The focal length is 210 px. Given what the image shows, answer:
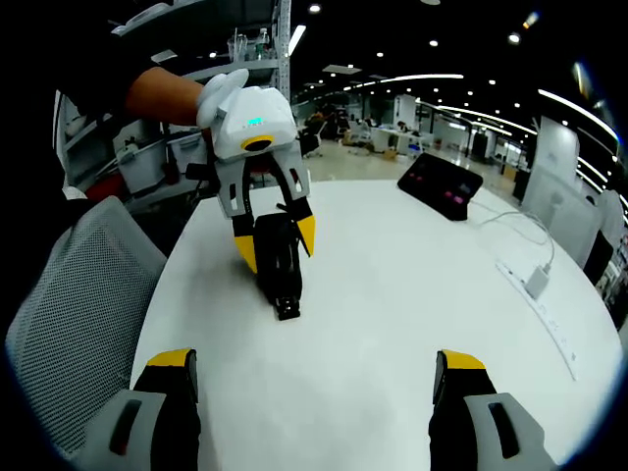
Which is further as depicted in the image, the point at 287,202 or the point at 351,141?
the point at 351,141

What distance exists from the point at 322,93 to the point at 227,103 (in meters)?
5.55

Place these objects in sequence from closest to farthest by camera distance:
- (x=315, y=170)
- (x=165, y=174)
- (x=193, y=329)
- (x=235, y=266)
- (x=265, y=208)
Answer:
1. (x=193, y=329)
2. (x=235, y=266)
3. (x=265, y=208)
4. (x=165, y=174)
5. (x=315, y=170)

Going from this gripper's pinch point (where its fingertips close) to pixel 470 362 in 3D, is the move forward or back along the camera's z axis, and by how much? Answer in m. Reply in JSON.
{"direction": "back", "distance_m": 0.052}

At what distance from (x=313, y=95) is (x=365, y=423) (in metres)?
5.72

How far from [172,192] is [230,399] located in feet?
3.78

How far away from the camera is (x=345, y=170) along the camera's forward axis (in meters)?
2.93

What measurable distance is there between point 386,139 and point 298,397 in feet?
15.09

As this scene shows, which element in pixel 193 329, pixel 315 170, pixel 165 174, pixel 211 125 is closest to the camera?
pixel 211 125

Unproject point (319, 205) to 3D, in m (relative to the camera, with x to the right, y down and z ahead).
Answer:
(0.007, -0.092, 0.424)

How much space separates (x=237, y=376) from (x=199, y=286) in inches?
5.56

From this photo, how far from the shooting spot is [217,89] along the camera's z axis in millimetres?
127

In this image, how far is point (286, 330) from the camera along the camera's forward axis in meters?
0.20

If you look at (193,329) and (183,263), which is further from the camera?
(183,263)

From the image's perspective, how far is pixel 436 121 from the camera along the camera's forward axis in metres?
3.92

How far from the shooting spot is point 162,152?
87.0 cm

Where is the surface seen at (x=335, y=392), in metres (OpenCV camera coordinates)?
(0.016, 0.123, 0.149)

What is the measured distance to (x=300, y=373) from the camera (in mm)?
164

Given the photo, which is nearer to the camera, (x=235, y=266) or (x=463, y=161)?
(x=235, y=266)

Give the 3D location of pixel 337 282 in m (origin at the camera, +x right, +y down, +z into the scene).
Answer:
(0.026, 0.040, 0.256)

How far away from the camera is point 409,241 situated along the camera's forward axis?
32.6 centimetres

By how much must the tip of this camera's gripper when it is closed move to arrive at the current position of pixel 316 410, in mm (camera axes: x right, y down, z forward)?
(-4, 72, 10)

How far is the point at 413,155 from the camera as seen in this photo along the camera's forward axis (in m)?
3.78

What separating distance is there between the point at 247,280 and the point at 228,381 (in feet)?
0.44

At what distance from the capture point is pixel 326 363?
6.78 inches

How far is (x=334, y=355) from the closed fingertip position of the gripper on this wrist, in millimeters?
67

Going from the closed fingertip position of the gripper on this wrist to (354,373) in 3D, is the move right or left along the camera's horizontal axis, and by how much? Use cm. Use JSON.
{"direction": "right", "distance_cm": 3.1}
